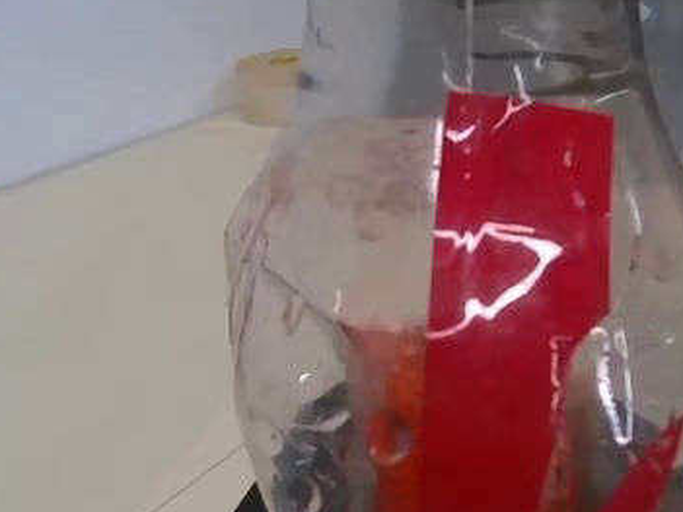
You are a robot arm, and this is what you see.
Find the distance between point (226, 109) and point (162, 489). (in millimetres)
534 mm
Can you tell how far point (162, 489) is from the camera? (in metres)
0.288 m
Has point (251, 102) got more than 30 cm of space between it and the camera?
yes
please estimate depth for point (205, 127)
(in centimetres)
72.8 cm
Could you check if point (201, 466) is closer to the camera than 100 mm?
no
